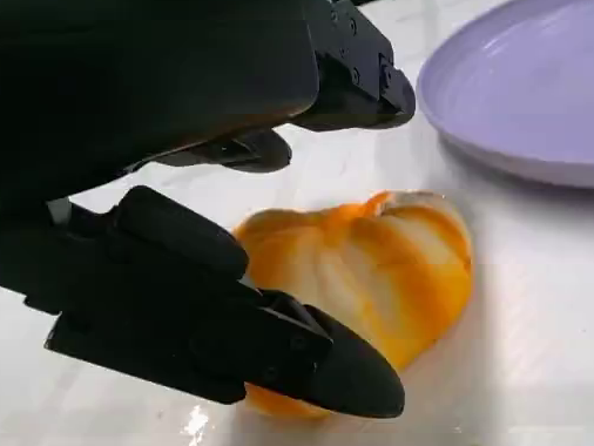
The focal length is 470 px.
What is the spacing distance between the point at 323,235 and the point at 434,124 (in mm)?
98

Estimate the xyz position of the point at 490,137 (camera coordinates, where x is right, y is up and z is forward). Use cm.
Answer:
(9.5, 4.2, 22.2)

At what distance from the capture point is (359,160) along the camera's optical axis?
27.0 centimetres

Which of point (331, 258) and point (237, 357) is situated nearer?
point (237, 357)

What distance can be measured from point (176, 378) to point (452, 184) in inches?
6.58

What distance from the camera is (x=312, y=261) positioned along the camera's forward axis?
144 mm

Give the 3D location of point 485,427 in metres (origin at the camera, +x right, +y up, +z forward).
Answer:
(0.055, -0.060, 0.131)

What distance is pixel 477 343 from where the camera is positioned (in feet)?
0.499

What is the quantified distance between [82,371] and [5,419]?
0.041 m

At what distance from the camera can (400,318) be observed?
0.142 m

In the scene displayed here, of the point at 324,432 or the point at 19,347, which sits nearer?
the point at 324,432

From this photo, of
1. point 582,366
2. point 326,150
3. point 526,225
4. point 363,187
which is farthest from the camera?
point 326,150

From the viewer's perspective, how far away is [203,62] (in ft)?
0.222

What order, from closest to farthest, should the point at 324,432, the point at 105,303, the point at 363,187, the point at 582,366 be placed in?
the point at 105,303
the point at 582,366
the point at 324,432
the point at 363,187

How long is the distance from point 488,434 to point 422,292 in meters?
0.045

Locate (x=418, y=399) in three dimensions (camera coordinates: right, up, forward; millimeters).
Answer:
(39, -57, 146)

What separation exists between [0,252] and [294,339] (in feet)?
0.183

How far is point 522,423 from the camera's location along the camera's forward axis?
0.127 metres

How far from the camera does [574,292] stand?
15.0 cm

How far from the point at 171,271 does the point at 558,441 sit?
0.112 m

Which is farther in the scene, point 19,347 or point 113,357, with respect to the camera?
point 19,347

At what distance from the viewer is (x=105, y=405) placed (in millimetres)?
205

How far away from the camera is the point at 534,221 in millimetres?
181
